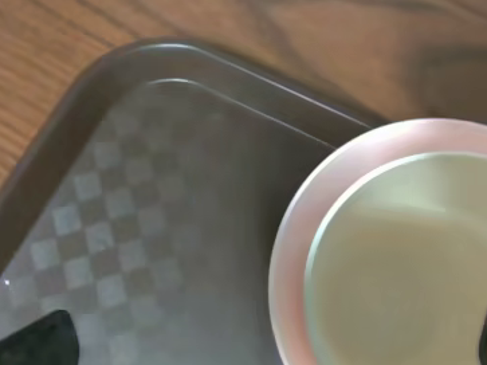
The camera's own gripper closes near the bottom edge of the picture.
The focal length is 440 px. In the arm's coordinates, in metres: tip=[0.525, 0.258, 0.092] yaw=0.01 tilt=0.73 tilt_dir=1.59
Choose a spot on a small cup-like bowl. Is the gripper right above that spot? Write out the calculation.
Small cup-like bowl: at (451, 238)
Going straight down, the gripper lands at: (270, 341)
Offset right in the image ≈ 0.071 m
Offset up in the image ≈ 0.039 m
Image right, in the arm's axes = (cos(yaw), sin(yaw)) = (cos(0.01), sin(0.01)) = (1.000, 0.010)
Image up, in the arm's axes = (-sin(yaw), cos(yaw)) = (-0.010, 1.000)
Move = offset right · image right + offset up · image up = 0.071 · (1.000, 0.010) + 0.039 · (-0.010, 1.000) = (0.071, 0.040) m
Goal = tip + move = (0.525, 0.258) + (0.071, 0.040) = (0.596, 0.298) m
Length of the move = √(0.071² + 0.040²) = 0.081 m
Lined up (within 0.02 m)? 0.081 ≥ 0.02, so no
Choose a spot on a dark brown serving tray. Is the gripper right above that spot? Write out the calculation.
Dark brown serving tray: at (122, 236)
Going straight down, the gripper lands at: (270, 341)
Offset right in the image ≈ -0.068 m
Offset up in the image ≈ 0.043 m
Image right, in the arm's axes = (cos(yaw), sin(yaw)) = (cos(0.01), sin(0.01)) = (1.000, 0.010)
Image up, in the arm's axes = (-sin(yaw), cos(yaw)) = (-0.010, 1.000)
Move = offset right · image right + offset up · image up = -0.068 · (1.000, 0.010) + 0.043 · (-0.010, 1.000) = (-0.068, 0.042) m
Goal = tip + move = (0.525, 0.258) + (-0.068, 0.042) = (0.457, 0.300) m
Length of the move = √((-0.068)² + 0.042²) = 0.080 m
Lined up (within 0.02 m)? 0.080 ≥ 0.02, so no
